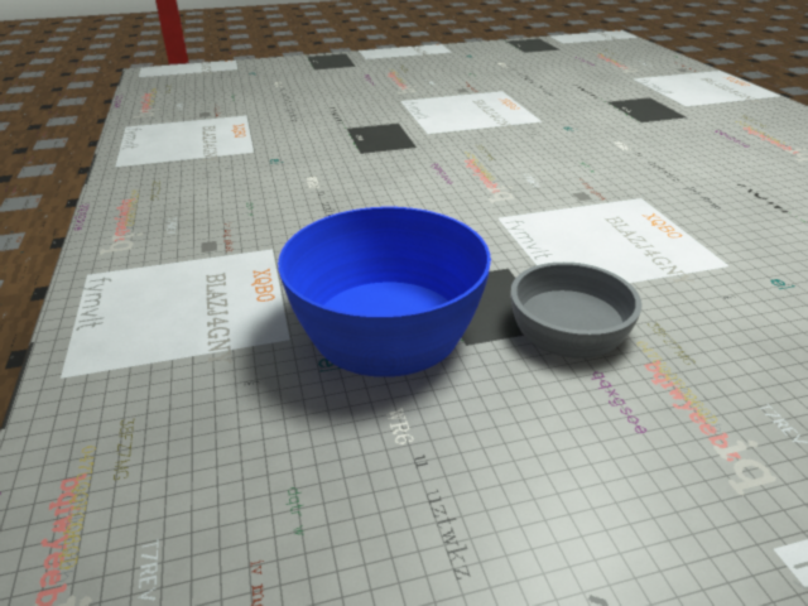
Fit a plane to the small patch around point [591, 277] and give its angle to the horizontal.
Approx. 80 degrees.
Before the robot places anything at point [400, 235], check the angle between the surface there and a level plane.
Approx. 76 degrees.
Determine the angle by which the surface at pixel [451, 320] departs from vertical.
Approx. 11 degrees.
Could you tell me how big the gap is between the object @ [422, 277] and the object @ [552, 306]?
Approx. 18 millimeters.
